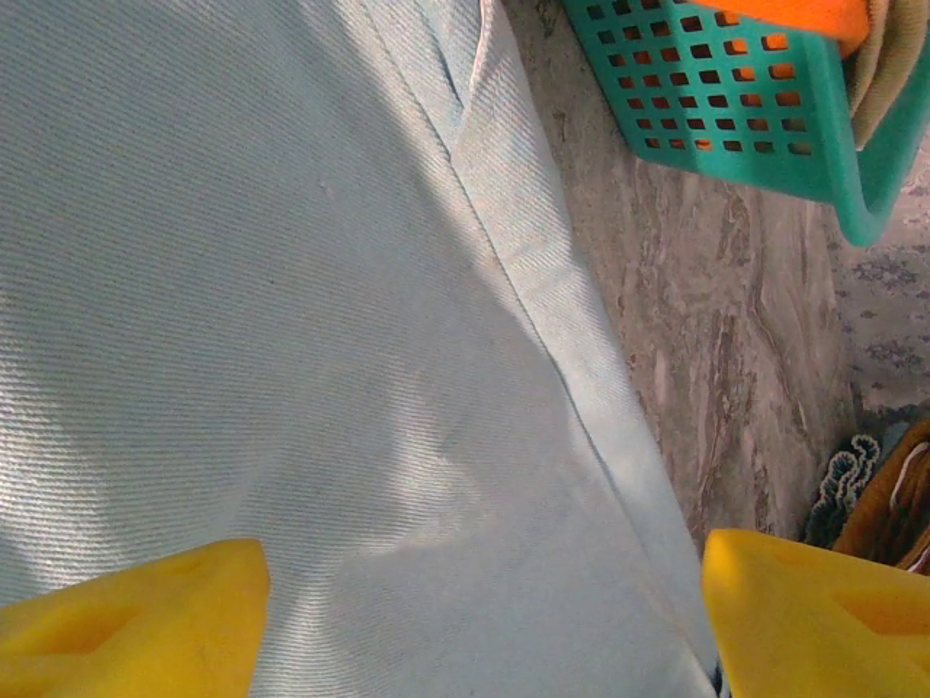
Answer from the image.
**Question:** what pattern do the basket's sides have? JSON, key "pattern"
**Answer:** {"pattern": "grid of small rectangular holes"}

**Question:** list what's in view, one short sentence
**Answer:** Light blue fabric lies between two yellow gripper fingers, with a green basket holding cloth items and some more folded or bunched fabric off to the right.

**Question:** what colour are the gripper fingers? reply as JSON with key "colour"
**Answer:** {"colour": "yellow"}

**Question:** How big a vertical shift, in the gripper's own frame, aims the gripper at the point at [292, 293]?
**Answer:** You need 2.3 cm up.

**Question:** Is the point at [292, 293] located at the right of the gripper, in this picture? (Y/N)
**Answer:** N

